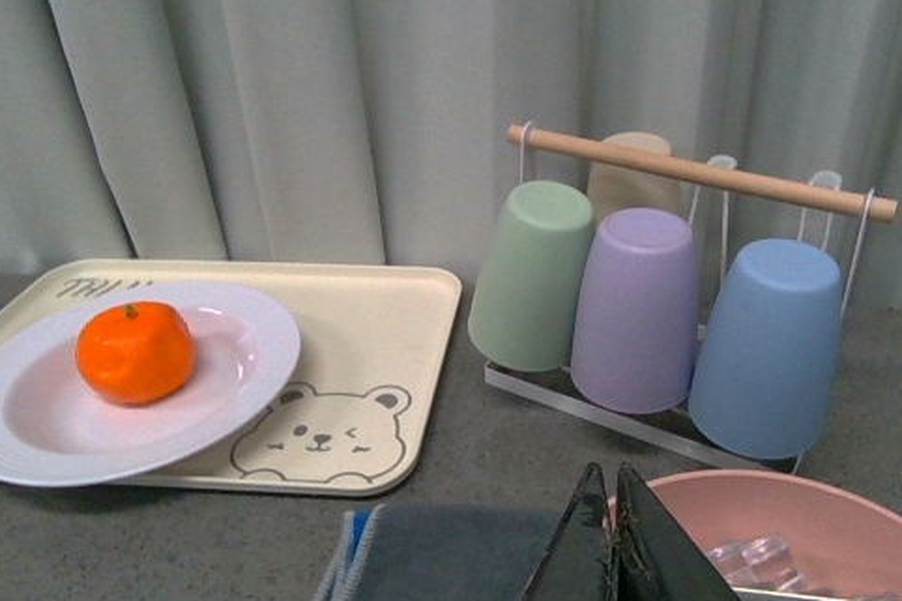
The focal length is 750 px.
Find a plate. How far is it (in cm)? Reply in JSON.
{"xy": [30, 424], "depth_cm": 49.5}
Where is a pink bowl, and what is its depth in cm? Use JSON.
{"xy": [854, 549], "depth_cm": 33.4}
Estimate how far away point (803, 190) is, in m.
0.434
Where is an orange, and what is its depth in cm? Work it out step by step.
Location: (135, 349)
Edges: (112, 307), (158, 399)
Size in the image = √((158 − 112)² + (399 − 307)²) = 103 px
True size ≈ 7.2 cm
Depth = focal length × true size / size in the image = 750 × 7.2 / 103 = 52.4 cm
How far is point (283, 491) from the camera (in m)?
0.460
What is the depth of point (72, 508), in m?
0.458
